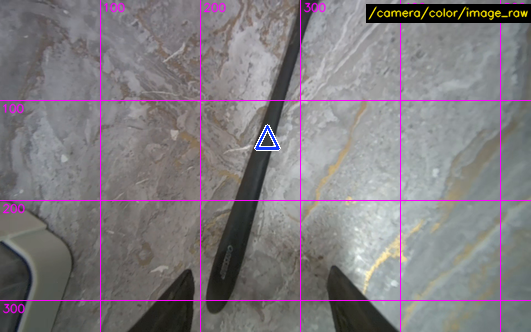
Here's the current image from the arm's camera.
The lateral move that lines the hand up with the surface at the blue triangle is 0.4 centimetres to the right.
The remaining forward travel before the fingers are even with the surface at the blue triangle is 3.3 centimetres.
